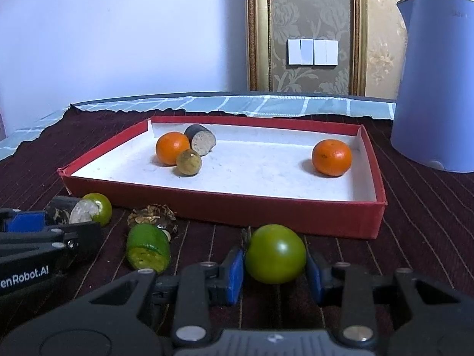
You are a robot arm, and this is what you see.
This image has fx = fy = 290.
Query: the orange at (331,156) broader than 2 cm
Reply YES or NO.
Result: YES
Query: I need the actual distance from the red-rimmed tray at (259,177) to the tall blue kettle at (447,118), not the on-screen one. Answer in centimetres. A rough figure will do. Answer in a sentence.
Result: From the red-rimmed tray at (259,177) to the tall blue kettle at (447,118) it is 24 cm.
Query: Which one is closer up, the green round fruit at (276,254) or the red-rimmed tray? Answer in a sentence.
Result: Weighing the green round fruit at (276,254) against the red-rimmed tray for camera distance, the nearer is the green round fruit.
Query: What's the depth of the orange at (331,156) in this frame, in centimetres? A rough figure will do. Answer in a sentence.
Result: From where the picture was taken, the orange at (331,156) is about 29 cm away.
